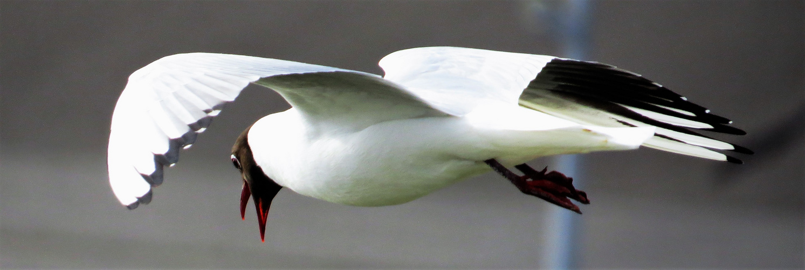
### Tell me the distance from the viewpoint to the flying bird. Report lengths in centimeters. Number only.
78.3

